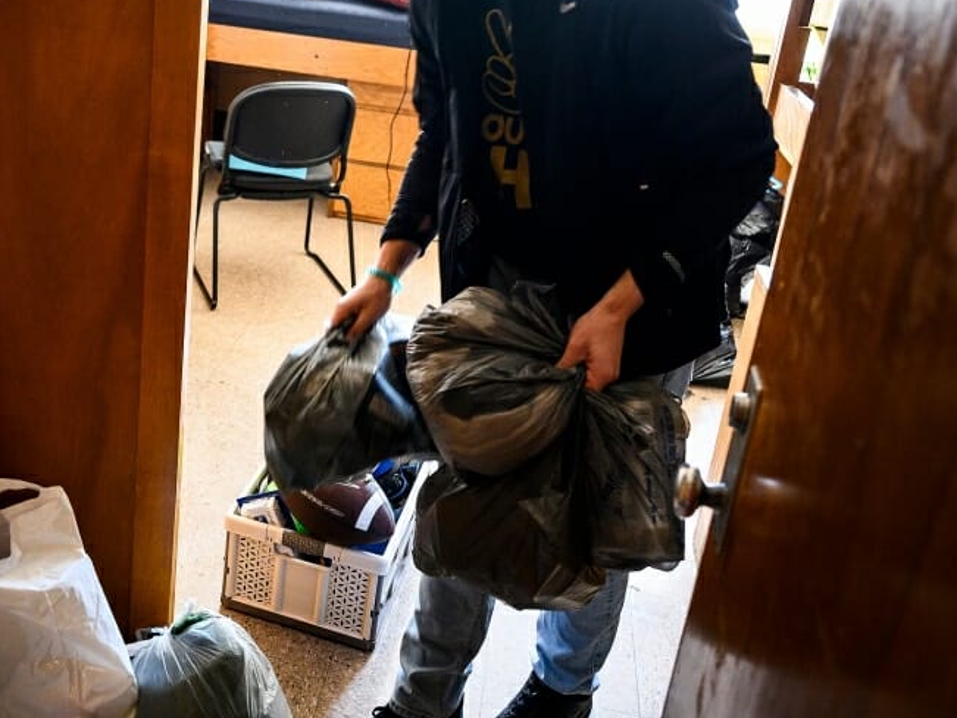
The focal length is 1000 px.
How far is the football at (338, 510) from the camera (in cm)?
186.6
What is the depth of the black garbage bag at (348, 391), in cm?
142.3
